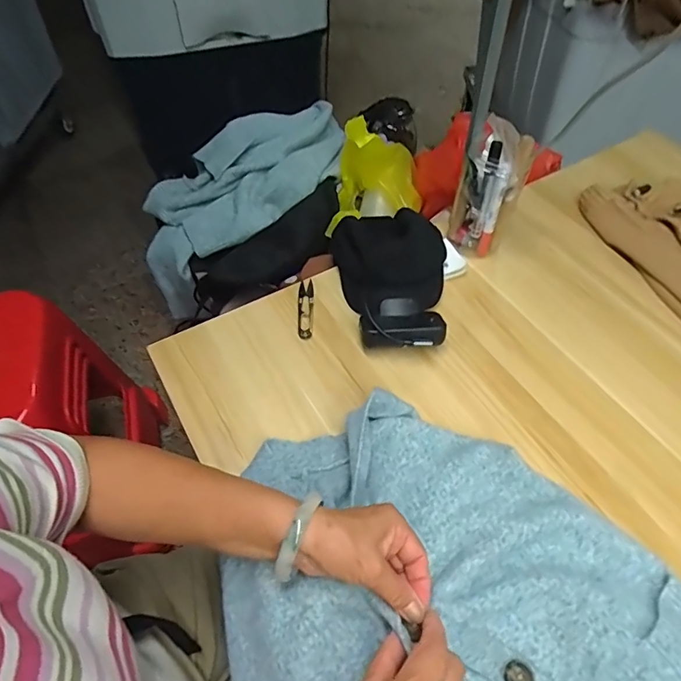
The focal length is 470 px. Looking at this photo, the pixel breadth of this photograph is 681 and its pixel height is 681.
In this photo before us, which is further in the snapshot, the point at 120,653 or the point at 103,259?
the point at 103,259

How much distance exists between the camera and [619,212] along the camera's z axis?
72.5 centimetres

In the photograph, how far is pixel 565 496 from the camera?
0.45 m

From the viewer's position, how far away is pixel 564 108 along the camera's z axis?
4.700 ft

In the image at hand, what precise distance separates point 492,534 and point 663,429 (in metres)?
0.34

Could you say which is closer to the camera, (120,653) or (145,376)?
(120,653)

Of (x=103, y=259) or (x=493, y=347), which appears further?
(x=103, y=259)

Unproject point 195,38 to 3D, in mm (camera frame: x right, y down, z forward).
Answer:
(-454, -949, 1465)

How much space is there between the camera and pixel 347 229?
0.69 meters

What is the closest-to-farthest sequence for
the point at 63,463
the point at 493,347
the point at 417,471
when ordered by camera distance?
1. the point at 63,463
2. the point at 417,471
3. the point at 493,347

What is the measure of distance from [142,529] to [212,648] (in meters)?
0.26

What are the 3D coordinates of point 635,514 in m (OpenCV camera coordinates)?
(0.311, 0.184, 0.492)

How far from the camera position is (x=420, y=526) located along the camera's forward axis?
42.5cm

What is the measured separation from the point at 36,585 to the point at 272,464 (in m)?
0.23

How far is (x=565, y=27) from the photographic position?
4.212 ft

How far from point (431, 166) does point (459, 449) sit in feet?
1.72

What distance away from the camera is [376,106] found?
1.04 meters

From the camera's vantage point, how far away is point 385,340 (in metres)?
0.56

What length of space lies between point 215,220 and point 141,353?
692 mm

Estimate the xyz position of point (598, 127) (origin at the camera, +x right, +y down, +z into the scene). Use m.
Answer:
(0.816, -0.676, 1.478)

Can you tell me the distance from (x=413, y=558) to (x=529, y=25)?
1750 millimetres

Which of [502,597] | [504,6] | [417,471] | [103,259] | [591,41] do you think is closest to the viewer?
[502,597]

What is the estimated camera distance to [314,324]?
0.60m
